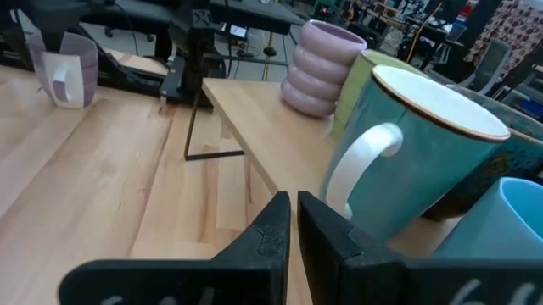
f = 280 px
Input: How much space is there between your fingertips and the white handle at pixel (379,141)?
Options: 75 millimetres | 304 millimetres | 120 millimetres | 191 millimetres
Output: 75 millimetres
